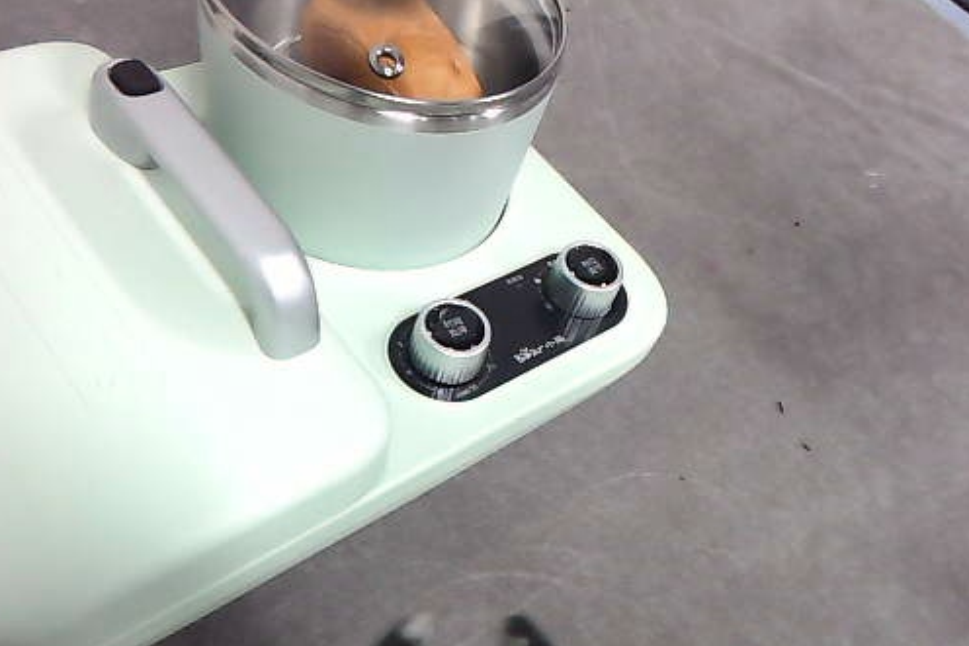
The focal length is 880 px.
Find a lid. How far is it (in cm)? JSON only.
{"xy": [432, 47], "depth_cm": 37.2}
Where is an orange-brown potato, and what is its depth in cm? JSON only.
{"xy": [358, 14], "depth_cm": 36.9}
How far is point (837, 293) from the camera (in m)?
0.57
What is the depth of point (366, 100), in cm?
33.5
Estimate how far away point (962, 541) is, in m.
0.48
